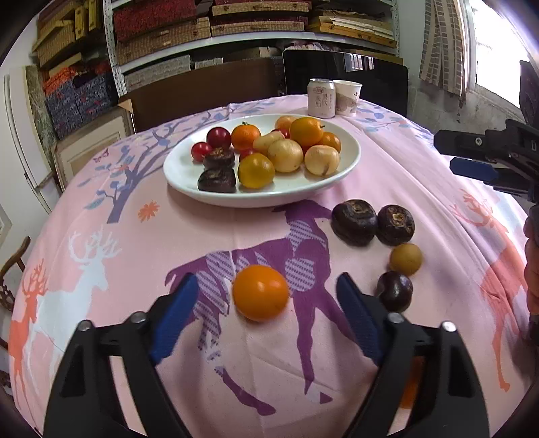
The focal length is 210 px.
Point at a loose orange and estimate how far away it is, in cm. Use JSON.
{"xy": [261, 292], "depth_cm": 11.6}
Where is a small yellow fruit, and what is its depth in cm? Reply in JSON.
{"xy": [406, 258], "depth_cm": 13.0}
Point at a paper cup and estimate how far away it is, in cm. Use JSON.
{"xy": [348, 97], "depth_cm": 38.4}
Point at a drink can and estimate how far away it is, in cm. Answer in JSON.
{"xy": [321, 97], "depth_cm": 38.0}
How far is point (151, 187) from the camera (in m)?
0.261
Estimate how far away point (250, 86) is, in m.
0.969
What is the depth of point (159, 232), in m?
0.198
